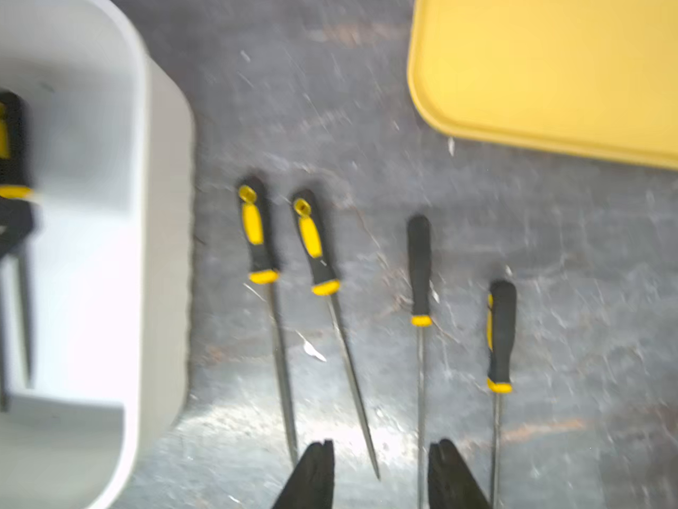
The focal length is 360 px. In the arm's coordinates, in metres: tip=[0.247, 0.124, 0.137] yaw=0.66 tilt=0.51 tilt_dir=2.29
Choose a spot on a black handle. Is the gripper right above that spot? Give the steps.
Black handle: pixel (420, 253)
Going straight down, the gripper lands at: (389, 350)
Offset right in the picture: about 0.018 m
Offset up in the picture: about 0.057 m
Picture right, in the arm's axes = (cos(yaw), sin(yaw)) = (cos(0.66), sin(0.66)) = (0.790, 0.613)
Picture up, in the arm's axes = (-sin(yaw), cos(yaw)) = (-0.613, 0.790)
Move = offset right * picture right + offset up * picture up = 0.018 * (0.790, 0.613) + 0.057 * (-0.613, 0.790) = (-0.021, 0.056) m
New position = tip + move = (0.247, 0.124) + (-0.021, 0.056) = (0.226, 0.180) m
Distance to move = sqrt((-0.021)^2 + 0.056^2) = 0.060 m
Lined up (within 0.02 m)? 0.060 >= 0.02, so no
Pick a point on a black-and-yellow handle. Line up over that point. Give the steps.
Black-and-yellow handle: pixel (303, 200)
Going straight down, the gripper lands at: (389, 350)
Offset right in the picture: about -0.052 m
Offset up in the picture: about 0.087 m
Picture right, in the arm's axes = (cos(yaw), sin(yaw)) = (cos(0.66), sin(0.66)) = (0.790, 0.613)
Picture up, in the arm's axes = (-sin(yaw), cos(yaw)) = (-0.613, 0.790)
Move = offset right * picture right + offset up * picture up = -0.052 * (0.790, 0.613) + 0.087 * (-0.613, 0.790) = (-0.094, 0.037) m
New position = tip + move = (0.247, 0.124) + (-0.094, 0.037) = (0.153, 0.161) m
Distance to move = sqrt((-0.094)^2 + 0.037^2) = 0.101 m
Lined up already (within 0.02 m)? 0.101 >= 0.02, so no
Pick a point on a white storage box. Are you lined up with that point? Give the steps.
White storage box: pixel (25, 472)
Going straight down, the gripper lands at: (389, 350)
Offset right in the picture: about -0.202 m
Offset up in the picture: about -0.057 m
Picture right, in the arm's axes = (cos(yaw), sin(yaw)) = (cos(0.66), sin(0.66)) = (0.790, 0.613)
Picture up, in the arm's axes = (-sin(yaw), cos(yaw)) = (-0.613, 0.790)
Move = offset right * picture right + offset up * picture up = -0.202 * (0.790, 0.613) + (-0.057) * (-0.613, 0.790) = (-0.125, -0.169) m
New position = tip + move = (0.247, 0.124) + (-0.125, -0.169) = (0.122, -0.045) m
Distance to move = sqrt((-0.125)^2 + (-0.169)^2) = 0.210 m
Lined up (within 0.02 m)? 0.210 >= 0.02, so no
